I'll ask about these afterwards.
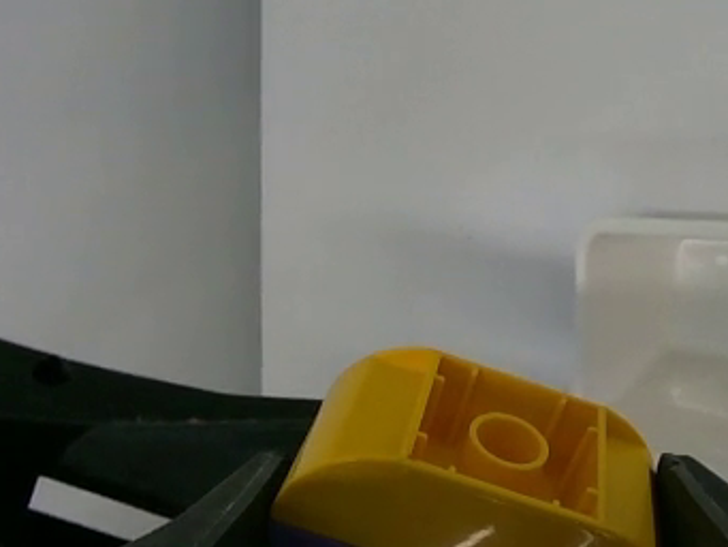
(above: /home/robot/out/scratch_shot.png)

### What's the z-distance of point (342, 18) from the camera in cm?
Roughly 57.5cm from the viewpoint.

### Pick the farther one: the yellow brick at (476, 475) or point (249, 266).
That's point (249, 266).

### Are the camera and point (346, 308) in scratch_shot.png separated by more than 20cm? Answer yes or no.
yes

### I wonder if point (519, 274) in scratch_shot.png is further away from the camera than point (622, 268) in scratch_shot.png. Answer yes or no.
yes

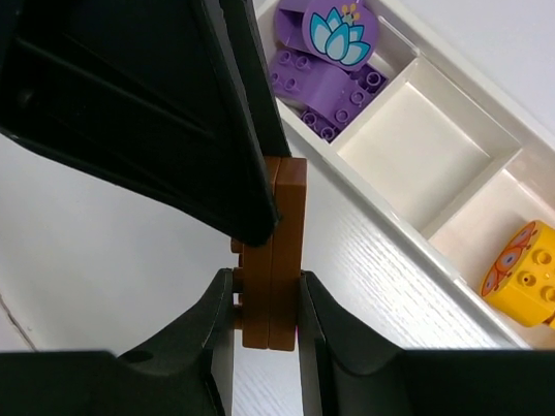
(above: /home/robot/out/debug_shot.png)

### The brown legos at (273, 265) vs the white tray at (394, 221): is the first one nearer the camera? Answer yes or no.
yes

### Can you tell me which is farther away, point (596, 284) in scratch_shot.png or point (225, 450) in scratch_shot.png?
Farther: point (596, 284) in scratch_shot.png

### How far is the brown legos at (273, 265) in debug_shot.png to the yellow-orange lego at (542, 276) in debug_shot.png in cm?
That's roughly 19.7cm.

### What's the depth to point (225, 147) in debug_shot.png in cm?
Point (225, 147) in debug_shot.png sits about 10.9cm away.

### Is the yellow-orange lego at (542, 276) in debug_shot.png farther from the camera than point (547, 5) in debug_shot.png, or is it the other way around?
Point (547, 5) in debug_shot.png, I'd say.

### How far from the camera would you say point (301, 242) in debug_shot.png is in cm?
About 12.9cm from the camera.

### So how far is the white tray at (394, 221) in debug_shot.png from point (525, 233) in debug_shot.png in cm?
approx 9.9cm

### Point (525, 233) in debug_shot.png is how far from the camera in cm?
Roughly 26.5cm.

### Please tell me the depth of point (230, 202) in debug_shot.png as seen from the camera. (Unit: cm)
About 11.7cm.

